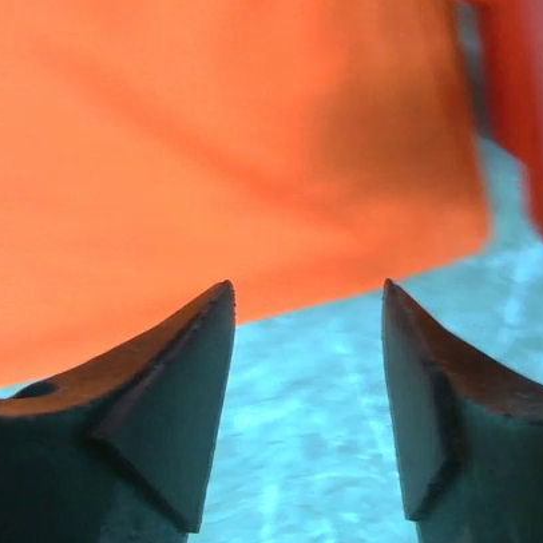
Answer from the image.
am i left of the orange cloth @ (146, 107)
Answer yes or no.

no

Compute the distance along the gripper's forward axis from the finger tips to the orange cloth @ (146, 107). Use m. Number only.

0.070

